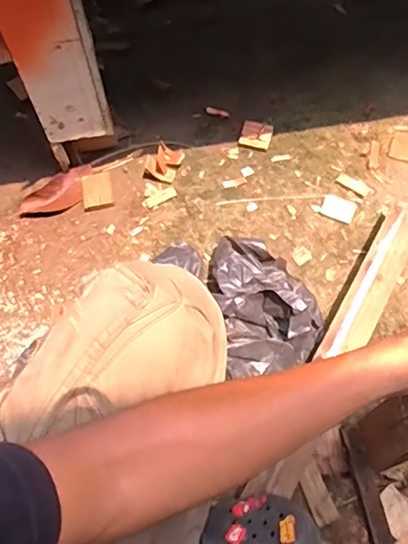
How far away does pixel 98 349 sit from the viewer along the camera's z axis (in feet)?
1.202

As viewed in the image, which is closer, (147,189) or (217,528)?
(217,528)

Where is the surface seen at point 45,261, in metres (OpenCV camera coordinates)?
(-0.291, -0.021, 0.955)

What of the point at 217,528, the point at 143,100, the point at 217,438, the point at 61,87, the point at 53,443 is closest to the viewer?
the point at 53,443

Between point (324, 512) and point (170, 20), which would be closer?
point (324, 512)

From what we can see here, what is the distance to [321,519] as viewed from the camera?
0.755m

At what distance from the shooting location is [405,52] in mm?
1119

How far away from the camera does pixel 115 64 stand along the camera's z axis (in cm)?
109.1

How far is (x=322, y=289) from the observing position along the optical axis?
91.3 centimetres

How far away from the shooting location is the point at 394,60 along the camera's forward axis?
111.1 centimetres

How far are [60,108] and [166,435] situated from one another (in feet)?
2.189

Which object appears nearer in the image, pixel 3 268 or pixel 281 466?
pixel 281 466

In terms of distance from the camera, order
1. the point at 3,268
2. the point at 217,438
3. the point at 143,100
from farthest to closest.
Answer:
the point at 143,100, the point at 3,268, the point at 217,438

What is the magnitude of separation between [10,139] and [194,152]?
1.253ft

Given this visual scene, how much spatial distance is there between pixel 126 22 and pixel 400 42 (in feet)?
1.954

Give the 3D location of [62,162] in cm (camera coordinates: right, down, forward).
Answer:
(-26.3, -20.6, 96.7)

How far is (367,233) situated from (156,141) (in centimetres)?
43.8

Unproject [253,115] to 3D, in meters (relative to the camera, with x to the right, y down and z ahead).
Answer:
(0.099, -0.314, 1.047)

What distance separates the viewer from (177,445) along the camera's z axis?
1.117ft

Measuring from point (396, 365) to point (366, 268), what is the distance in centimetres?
48.6

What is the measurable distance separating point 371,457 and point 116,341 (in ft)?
1.411

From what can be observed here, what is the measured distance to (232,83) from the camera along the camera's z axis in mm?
1082

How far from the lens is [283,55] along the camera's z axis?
1124mm
